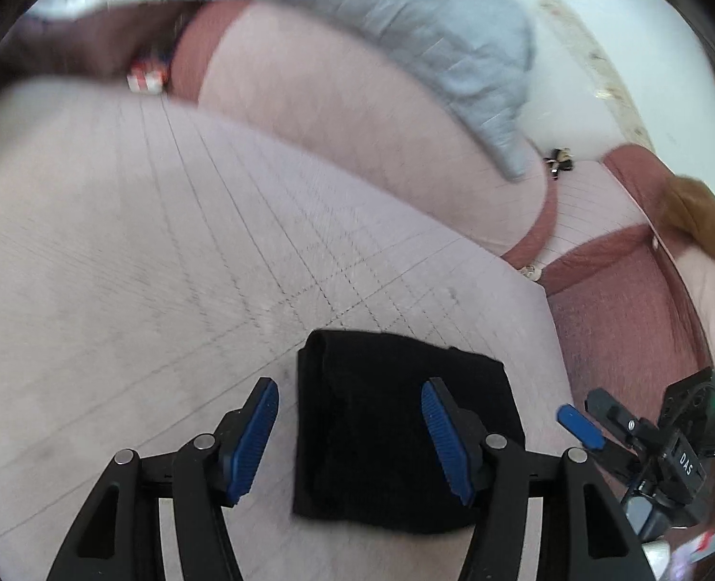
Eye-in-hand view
> Need depth of the surface at <208, 354> from the camera.
17.9 centimetres
> Please estimate how far the surface at <208, 354> lies from the surface at <482, 282>.
40.6 centimetres
> Give an estimate of the distance between the surface at <310, 154> and the surface at <474, 107>.
25.8 centimetres
> between the surface at <234, 371> and the surface at <310, 154> which is further from camera
the surface at <310, 154>
> the depth at the surface at <148, 298>?
17.2 centimetres
> Tell me how far into the scene the surface at <482, 282> sits, measured from the camera.
44.3 centimetres
> What's the range from the camera to the surface at <474, 107>?
34.7 centimetres
> How far away from the viewer does the surface at <150, 430> sit?
13.0 centimetres
